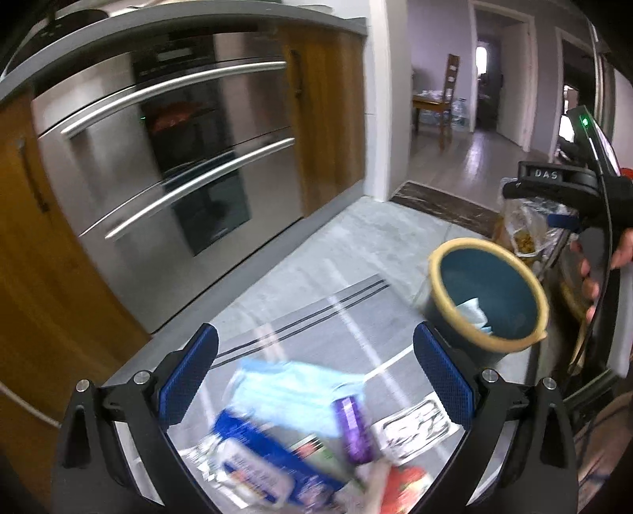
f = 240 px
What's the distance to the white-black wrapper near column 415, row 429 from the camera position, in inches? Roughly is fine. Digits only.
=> 9
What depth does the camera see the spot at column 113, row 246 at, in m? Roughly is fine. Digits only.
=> 0.36
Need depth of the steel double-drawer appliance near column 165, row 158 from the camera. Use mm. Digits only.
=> 383
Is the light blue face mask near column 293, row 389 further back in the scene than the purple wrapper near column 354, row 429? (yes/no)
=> Yes
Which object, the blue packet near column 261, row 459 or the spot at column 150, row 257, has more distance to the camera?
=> spot at column 150, row 257
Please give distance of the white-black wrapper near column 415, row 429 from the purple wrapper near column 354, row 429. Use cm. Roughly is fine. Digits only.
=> 8
